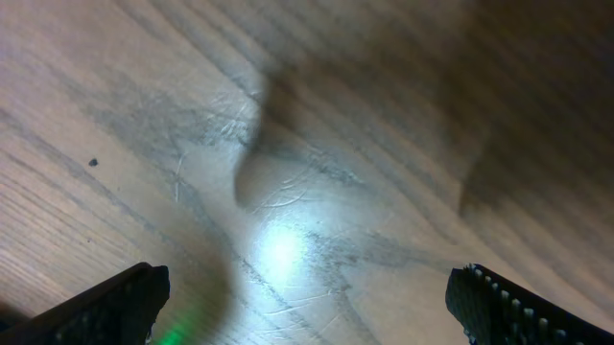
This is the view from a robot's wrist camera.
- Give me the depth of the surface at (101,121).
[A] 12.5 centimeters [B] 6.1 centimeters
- A
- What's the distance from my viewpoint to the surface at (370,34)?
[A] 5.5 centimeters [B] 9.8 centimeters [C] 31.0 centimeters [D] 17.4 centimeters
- B
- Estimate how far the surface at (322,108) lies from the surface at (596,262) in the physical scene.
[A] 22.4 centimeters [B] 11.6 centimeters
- B
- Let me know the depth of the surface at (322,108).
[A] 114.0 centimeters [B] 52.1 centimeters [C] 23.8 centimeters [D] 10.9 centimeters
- D
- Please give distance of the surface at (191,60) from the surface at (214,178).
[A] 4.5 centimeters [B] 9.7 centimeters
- A
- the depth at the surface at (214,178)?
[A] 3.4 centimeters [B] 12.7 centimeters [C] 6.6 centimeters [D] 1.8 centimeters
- B
